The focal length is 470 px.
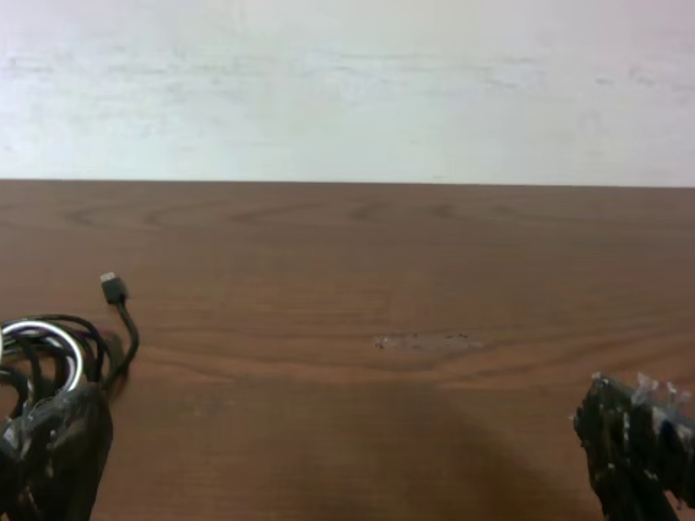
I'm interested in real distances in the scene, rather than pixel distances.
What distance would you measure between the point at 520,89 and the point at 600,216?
17.4 centimetres

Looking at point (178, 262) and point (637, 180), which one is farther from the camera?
point (637, 180)

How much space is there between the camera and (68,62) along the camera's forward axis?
0.540 metres

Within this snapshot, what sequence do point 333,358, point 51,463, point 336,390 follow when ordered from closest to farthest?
1. point 51,463
2. point 336,390
3. point 333,358

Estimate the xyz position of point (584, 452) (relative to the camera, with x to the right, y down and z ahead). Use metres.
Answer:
(0.138, 0.112, 0.277)

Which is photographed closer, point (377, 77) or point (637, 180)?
point (377, 77)

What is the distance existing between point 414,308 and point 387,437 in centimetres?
13.0

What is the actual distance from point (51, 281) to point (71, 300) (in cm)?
4.3

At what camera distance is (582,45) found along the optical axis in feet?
1.735

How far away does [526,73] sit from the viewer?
0.543 metres

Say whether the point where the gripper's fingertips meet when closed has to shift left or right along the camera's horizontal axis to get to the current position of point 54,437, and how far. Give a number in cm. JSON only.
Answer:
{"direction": "left", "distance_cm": 4.5}

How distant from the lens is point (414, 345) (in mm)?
354

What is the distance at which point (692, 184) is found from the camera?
2.007 ft

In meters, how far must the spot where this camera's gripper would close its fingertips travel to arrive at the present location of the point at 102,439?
0.045

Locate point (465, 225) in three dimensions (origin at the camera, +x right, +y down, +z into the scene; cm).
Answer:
(12.9, -3.9, 51.8)

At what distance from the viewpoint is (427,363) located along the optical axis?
0.337 metres

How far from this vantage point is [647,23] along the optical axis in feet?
1.698

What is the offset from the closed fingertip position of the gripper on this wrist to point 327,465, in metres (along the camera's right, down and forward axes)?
(-0.009, 0.083, 0.173)

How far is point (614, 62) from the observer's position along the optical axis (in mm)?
538

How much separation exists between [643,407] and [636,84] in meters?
0.596

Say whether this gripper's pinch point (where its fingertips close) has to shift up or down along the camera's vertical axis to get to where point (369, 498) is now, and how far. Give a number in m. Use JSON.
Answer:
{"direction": "down", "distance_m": 0.093}

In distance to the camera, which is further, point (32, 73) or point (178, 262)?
point (32, 73)

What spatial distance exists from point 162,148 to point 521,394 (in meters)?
0.505

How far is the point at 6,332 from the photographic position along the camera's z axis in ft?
1.003

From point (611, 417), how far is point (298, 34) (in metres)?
0.527

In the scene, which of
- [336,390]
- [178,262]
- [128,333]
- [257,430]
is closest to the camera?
[257,430]

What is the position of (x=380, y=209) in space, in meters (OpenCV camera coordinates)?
(0.038, -0.060, 0.551)
